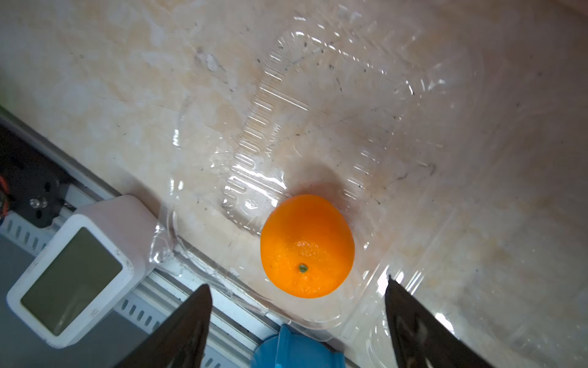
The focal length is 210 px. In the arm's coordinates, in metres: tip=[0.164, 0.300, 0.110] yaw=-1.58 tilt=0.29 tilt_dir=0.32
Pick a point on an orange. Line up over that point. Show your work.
Orange: pixel (307, 238)
Where the gripper would land: (303, 242)
Offset right in the picture: about 0.003 m
Offset up in the picture: about 0.002 m
Picture right, in the arm's axes = (cos(yaw), sin(yaw)) = (cos(-1.58), sin(-1.58)) = (-0.009, -1.000)
Picture up, in the arm's axes = (-sin(yaw), cos(yaw)) = (1.000, -0.009)
Move = offset right * picture right + offset up * picture up = 0.003 * (-0.009, -1.000) + 0.002 * (1.000, -0.009) = (0.002, -0.003) m
Goal = tip + move = (0.164, 0.300) + (0.002, -0.003) = (0.166, 0.297) m
Length of the move = sqrt(0.002^2 + (-0.003)^2) = 0.004 m
Lined up before moving (within 0.02 m)? 0.004 < 0.02, so yes
